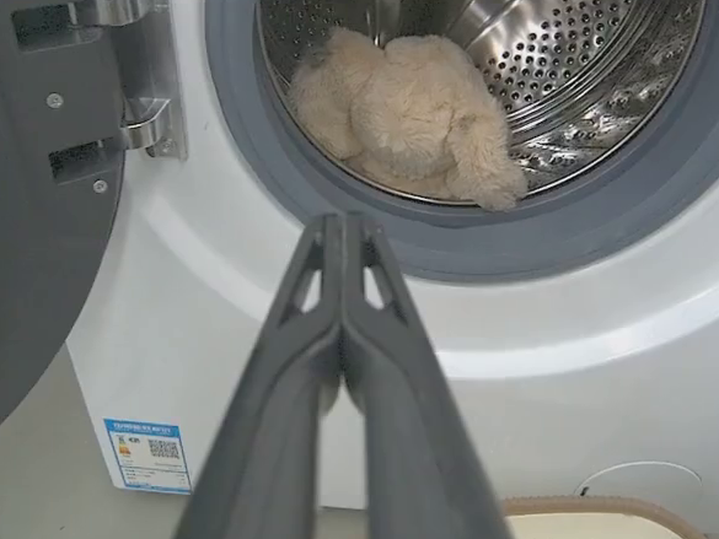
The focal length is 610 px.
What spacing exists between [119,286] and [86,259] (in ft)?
0.31

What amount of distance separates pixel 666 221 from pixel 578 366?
5.14 inches

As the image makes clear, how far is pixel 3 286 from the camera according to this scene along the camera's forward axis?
0.33 m

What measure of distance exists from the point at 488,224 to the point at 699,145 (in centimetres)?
15.9

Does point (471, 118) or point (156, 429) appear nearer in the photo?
point (471, 118)

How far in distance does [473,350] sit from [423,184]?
0.14 metres

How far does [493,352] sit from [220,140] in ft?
0.87

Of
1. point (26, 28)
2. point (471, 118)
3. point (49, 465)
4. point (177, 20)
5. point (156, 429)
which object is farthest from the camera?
point (49, 465)

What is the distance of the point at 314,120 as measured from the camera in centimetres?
49.8

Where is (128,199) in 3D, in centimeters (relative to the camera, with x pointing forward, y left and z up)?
(39.8, 15.5, 4.7)

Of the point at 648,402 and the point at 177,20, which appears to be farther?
the point at 648,402

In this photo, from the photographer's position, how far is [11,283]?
1.093 ft

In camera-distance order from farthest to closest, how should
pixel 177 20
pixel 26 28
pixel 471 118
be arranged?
pixel 471 118
pixel 177 20
pixel 26 28

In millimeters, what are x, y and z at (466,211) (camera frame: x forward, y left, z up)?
(487, -85, 47)

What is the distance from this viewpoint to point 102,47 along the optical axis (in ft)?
0.98

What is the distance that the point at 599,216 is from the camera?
0.42m

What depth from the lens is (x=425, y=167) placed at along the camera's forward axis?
1.580 ft

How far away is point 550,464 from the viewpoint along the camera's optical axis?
0.55 metres

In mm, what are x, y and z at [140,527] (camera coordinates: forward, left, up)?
(626, 218, -254)

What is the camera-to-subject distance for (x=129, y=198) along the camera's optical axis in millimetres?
397

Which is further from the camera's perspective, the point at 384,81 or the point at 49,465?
the point at 49,465

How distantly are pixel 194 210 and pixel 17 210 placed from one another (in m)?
0.13

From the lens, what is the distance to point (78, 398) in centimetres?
72.5
